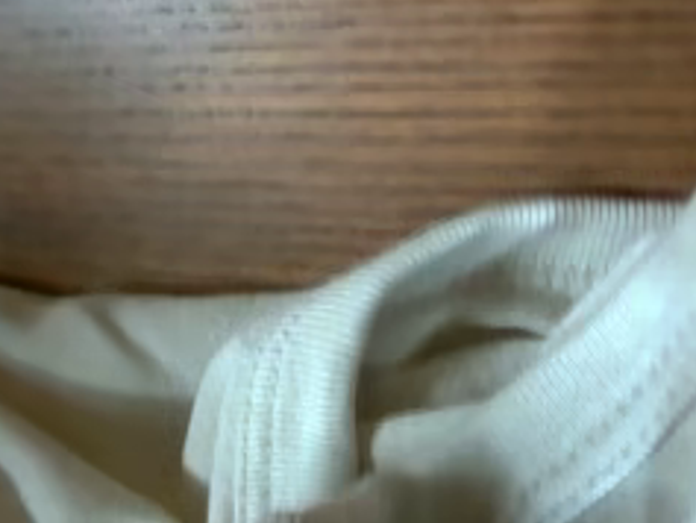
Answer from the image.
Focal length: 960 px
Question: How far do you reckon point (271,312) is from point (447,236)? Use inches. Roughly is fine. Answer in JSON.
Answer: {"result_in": 1}

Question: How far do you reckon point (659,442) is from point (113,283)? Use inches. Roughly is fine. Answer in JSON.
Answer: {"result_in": 3}

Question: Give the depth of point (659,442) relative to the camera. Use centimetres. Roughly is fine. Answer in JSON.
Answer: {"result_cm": 10}

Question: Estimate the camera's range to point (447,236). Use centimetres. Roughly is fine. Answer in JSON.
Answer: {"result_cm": 12}

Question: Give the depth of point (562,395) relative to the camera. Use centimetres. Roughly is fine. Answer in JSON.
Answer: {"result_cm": 10}

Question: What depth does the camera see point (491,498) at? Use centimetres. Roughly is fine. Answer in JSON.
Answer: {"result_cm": 10}

